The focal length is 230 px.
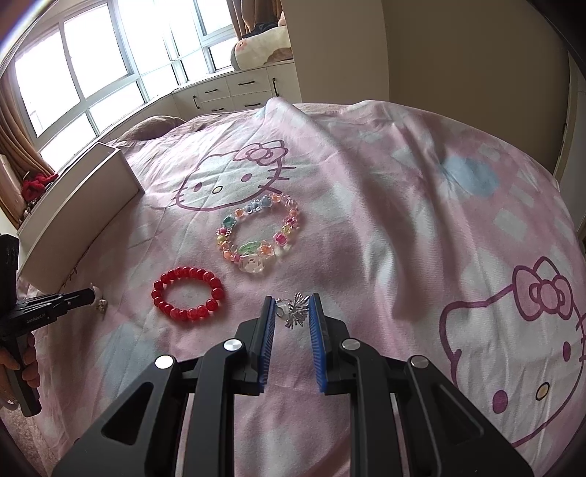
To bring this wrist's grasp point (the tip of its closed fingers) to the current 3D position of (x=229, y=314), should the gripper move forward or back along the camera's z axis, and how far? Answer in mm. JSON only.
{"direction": "forward", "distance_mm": 29}

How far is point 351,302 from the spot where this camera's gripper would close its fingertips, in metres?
0.038

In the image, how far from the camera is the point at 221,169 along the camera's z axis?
276mm

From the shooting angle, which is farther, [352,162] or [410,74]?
[410,74]

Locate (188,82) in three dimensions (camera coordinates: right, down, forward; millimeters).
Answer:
(-1229, -1903, 1930)

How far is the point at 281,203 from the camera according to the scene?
20.6cm

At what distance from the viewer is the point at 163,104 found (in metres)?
1.477

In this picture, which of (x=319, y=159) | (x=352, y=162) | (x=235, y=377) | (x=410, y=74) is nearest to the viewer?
(x=235, y=377)

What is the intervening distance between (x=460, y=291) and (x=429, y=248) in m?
0.041

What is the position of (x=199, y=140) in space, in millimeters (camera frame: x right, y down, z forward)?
(-185, -204, 385)

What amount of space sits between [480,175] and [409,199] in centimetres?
11.8

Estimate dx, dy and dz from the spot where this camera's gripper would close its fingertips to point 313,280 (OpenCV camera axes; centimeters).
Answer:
(1.3, -1.1, 2.6)

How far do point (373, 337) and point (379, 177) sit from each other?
15.0 cm

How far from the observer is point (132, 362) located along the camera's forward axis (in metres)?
0.144

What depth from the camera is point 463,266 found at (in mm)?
134

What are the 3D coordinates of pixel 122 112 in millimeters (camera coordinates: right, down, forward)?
(-1833, -1413, 1582)

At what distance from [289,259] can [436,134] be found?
0.262 m

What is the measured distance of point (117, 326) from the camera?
17.0 cm

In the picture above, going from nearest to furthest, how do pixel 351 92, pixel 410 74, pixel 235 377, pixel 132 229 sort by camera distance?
pixel 235 377 < pixel 132 229 < pixel 410 74 < pixel 351 92

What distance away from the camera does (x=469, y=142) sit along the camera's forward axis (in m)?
0.222

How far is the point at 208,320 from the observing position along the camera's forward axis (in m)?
0.160

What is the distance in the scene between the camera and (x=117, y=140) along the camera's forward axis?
523 millimetres

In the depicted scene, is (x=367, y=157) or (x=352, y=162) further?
(x=367, y=157)

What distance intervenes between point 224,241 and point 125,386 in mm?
170

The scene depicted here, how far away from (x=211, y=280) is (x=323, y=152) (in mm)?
169

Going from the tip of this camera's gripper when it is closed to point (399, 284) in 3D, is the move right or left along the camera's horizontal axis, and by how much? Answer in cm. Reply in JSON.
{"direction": "right", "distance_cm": 6.6}

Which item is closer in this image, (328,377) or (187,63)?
(328,377)
